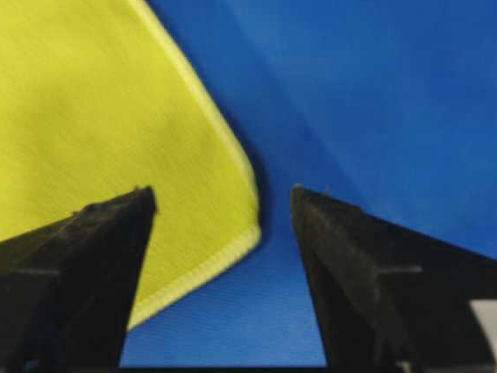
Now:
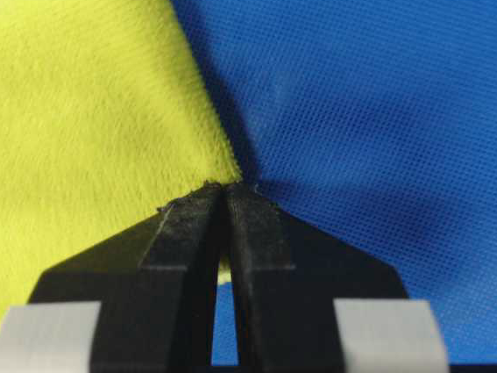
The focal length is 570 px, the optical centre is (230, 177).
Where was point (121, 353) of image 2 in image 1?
on the gripper
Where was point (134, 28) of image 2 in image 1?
out of view
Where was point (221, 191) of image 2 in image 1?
on the gripper
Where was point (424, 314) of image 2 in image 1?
out of view
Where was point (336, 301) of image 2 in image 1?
on the gripper
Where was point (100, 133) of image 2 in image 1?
out of view
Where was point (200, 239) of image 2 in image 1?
on the gripper
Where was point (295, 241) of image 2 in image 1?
on the gripper
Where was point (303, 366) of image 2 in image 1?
on the gripper
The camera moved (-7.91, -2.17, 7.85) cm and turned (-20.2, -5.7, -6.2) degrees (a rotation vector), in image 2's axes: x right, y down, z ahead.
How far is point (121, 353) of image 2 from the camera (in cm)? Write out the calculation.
Same point in image 1: it moves with the camera, so can't triangulate
Estimated depth ≈ 7.7 cm
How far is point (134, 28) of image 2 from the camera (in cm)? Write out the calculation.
Same point in image 1: out of view, so can't triangulate
Estimated depth ≈ 16.2 cm
